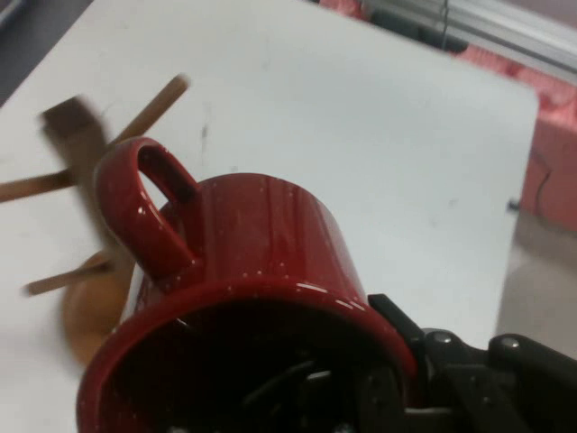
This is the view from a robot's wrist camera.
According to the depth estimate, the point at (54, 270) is 0.548m from the camera.
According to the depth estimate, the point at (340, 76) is 0.721m from the camera.
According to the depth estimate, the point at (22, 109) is 0.630m from the camera.
